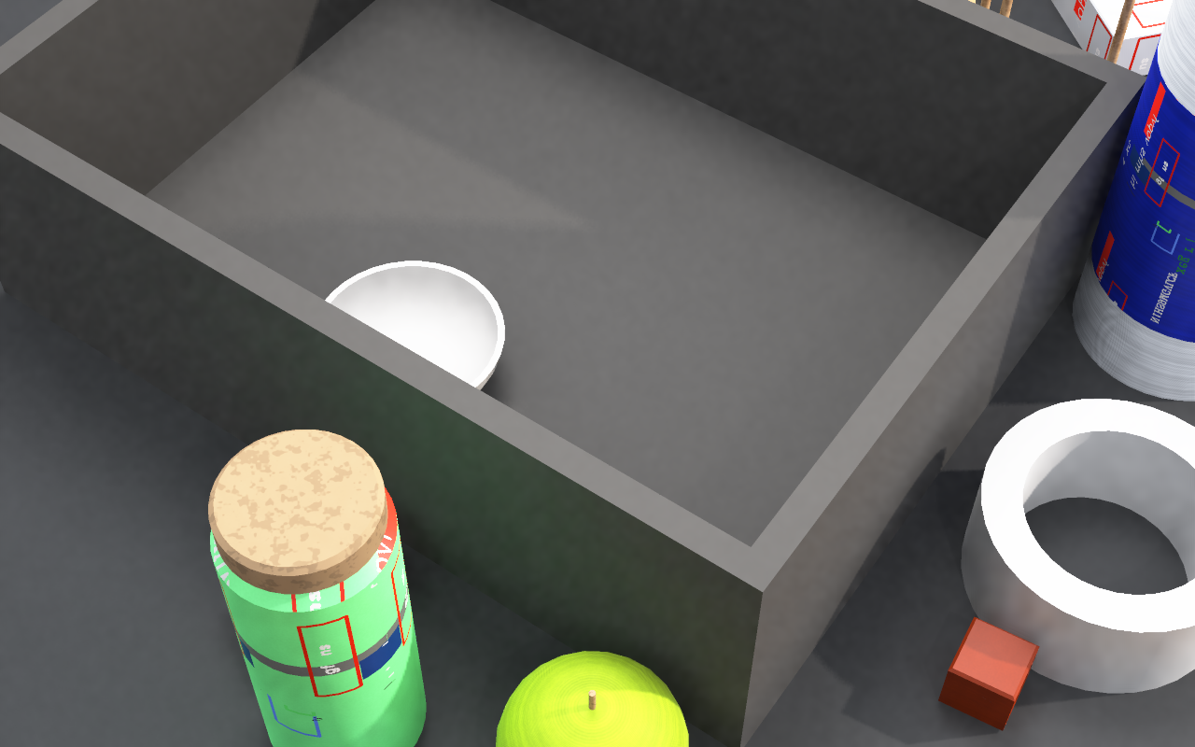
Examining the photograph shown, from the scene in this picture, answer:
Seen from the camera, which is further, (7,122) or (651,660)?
(7,122)

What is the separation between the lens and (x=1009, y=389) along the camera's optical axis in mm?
787

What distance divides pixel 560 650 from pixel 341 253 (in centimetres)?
23.2

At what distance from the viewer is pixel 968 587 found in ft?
2.361

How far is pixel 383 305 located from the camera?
79.5 cm

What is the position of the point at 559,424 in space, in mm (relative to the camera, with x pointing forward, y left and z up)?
(771, 16, -22)

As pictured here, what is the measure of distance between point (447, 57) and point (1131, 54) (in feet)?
1.134

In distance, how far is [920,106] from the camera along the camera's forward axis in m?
0.805

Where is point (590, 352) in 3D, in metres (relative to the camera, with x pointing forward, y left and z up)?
(0.795, 0.003, 0.009)

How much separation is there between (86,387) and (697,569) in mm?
325

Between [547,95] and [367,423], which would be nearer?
[367,423]

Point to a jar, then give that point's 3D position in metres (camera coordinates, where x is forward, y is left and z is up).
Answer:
(318, 592), at (0.564, 0.088, -0.069)

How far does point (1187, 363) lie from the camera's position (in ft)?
2.504

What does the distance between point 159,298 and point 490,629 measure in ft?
0.620

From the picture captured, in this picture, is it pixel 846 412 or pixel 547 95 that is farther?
pixel 547 95

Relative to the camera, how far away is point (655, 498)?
60.7 cm

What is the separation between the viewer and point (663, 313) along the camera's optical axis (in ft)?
2.654

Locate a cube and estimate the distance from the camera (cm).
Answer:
(988, 673), 67.1 cm

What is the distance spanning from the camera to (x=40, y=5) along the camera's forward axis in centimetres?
94.1
